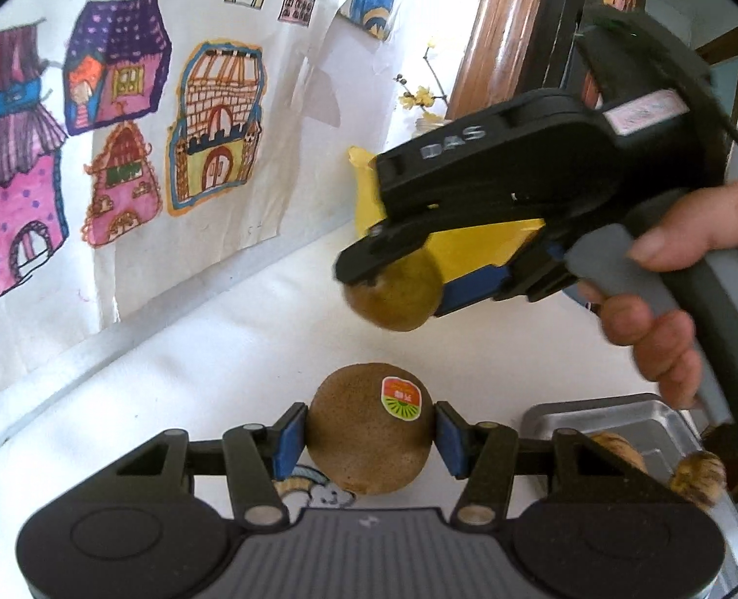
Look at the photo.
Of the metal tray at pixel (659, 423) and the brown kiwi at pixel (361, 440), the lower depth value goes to the brown kiwi.
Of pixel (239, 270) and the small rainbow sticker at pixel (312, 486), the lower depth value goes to the small rainbow sticker at pixel (312, 486).
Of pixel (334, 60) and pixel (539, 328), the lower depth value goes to pixel (334, 60).
